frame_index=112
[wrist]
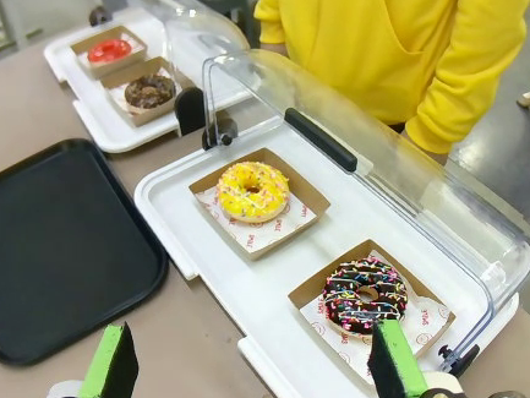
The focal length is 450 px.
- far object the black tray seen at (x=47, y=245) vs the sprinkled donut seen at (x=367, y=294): The black tray.
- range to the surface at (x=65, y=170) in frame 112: 68 centimetres.
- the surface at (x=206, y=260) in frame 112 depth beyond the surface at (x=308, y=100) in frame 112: 8 centimetres.
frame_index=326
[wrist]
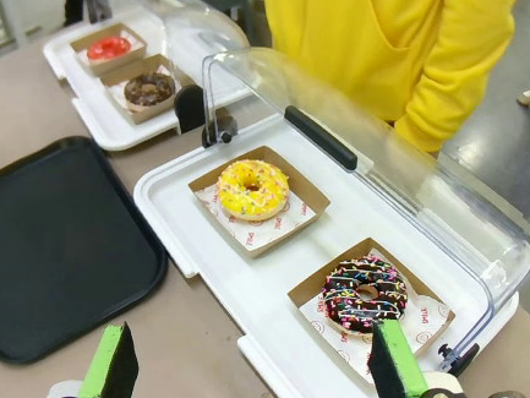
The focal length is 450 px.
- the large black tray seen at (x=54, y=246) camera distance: 58 centimetres.
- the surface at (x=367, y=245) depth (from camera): 52 centimetres.
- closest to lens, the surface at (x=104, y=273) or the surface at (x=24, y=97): The surface at (x=104, y=273).
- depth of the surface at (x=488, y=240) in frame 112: 36 centimetres.
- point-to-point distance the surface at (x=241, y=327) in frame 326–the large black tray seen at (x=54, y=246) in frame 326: 30 centimetres.
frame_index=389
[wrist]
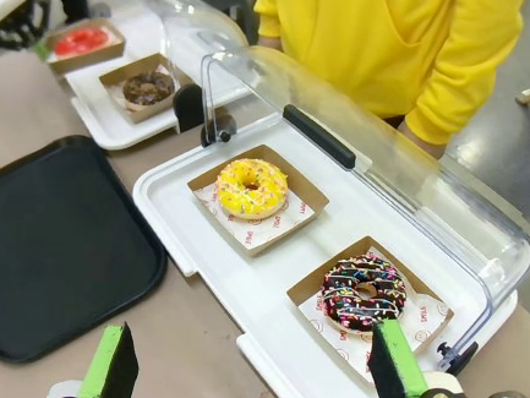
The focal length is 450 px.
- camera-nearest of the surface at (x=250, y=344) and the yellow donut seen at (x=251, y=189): The surface at (x=250, y=344).
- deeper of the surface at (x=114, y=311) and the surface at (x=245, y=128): The surface at (x=245, y=128).
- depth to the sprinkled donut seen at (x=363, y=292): 48 centimetres.
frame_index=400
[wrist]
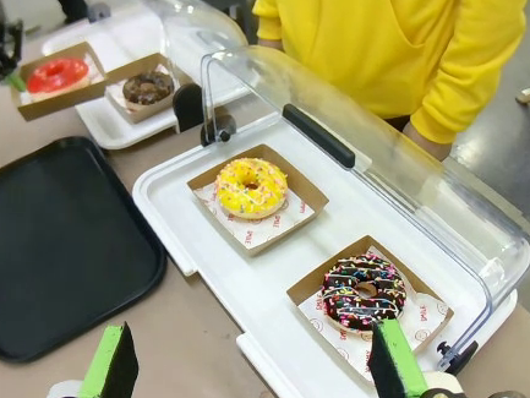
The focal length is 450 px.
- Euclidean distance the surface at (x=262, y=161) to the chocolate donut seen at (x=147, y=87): 29 centimetres.
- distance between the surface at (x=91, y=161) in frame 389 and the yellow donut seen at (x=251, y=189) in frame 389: 28 centimetres.
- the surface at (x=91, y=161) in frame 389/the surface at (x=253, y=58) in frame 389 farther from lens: The surface at (x=91, y=161) in frame 389.
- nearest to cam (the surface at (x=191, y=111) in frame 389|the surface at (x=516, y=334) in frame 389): The surface at (x=516, y=334) in frame 389.
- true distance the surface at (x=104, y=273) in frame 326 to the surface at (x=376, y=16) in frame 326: 48 centimetres.
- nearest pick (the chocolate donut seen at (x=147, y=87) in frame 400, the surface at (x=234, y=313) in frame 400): The surface at (x=234, y=313) in frame 400.
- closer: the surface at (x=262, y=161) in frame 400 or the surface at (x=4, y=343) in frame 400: The surface at (x=4, y=343) in frame 400.
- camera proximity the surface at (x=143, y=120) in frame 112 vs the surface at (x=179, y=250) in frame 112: The surface at (x=179, y=250) in frame 112.
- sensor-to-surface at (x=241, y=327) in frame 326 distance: 48 centimetres.
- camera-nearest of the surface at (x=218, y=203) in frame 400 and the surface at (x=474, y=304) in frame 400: The surface at (x=474, y=304) in frame 400.
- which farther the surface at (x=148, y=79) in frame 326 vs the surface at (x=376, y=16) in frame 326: The surface at (x=148, y=79) in frame 326.
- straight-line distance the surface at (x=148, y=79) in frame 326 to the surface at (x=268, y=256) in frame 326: 44 centimetres.
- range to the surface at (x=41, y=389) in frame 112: 45 centimetres.
